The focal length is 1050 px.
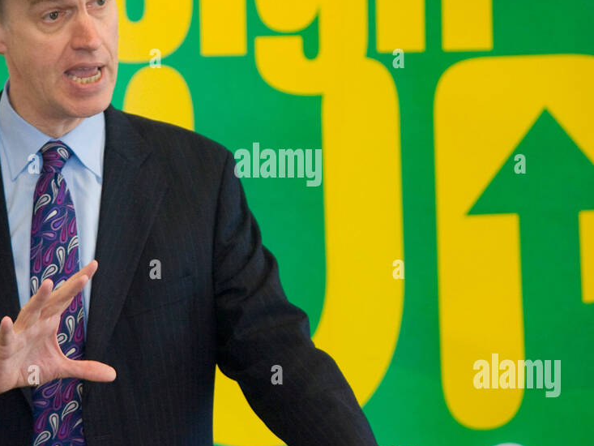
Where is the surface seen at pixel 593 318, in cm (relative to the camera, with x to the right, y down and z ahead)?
(99, 32, 351)

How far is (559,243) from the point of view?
3.51 m

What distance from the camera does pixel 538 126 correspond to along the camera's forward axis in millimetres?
3510

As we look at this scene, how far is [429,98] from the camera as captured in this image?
3480 mm

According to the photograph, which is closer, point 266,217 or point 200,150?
point 200,150

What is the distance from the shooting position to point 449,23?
3.48m

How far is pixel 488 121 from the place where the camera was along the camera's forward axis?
349 cm

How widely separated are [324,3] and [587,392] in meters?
1.55

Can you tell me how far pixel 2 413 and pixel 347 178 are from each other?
5.38ft

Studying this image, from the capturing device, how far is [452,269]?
3480mm

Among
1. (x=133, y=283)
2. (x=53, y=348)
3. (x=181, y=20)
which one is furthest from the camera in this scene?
(x=181, y=20)

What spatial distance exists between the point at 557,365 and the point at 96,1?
202 centimetres

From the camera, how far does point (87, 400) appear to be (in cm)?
209

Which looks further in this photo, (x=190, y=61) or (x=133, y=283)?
(x=190, y=61)

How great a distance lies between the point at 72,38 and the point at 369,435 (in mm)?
1062

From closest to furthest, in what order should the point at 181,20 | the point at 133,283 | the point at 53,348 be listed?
the point at 53,348, the point at 133,283, the point at 181,20

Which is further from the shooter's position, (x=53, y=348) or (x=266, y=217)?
(x=266, y=217)

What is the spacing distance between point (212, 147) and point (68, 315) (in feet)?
1.71

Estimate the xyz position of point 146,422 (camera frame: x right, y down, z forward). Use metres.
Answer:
(-0.31, 0.41, 2.18)

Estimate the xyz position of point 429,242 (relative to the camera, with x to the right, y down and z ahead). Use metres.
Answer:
(0.44, 0.06, 3.48)

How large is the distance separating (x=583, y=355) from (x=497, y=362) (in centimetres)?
29

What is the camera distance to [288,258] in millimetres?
3454

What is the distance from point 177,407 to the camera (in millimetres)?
2240
